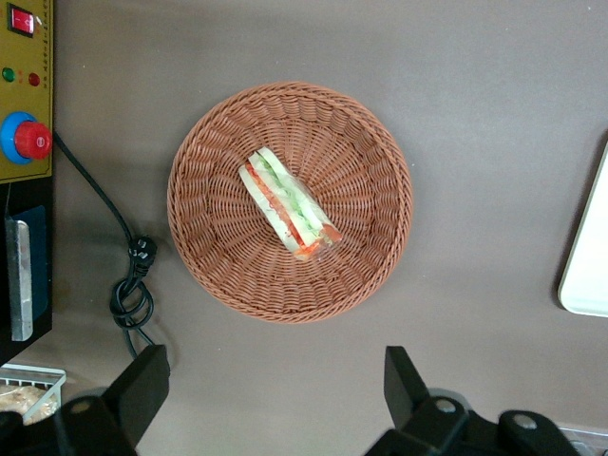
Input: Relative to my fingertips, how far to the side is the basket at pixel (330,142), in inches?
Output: Roughly 1.7 in right for the basket at pixel (330,142).
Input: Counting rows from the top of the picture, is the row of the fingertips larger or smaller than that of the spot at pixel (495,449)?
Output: The row number is smaller for the fingertips.
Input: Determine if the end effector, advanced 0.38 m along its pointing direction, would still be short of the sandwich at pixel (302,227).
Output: No
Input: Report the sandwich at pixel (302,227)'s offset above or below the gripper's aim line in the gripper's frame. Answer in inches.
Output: For the arm to point straight at the sandwich at pixel (302,227), its up/down shift in gripper coordinates is 0.9 in up.
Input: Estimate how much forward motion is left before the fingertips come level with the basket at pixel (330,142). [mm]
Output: 316 mm in the pointing direction.
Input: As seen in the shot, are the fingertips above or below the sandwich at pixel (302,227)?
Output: The fingertips appear below the sandwich at pixel (302,227) in the shot.
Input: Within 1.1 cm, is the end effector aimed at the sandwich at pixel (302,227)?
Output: No
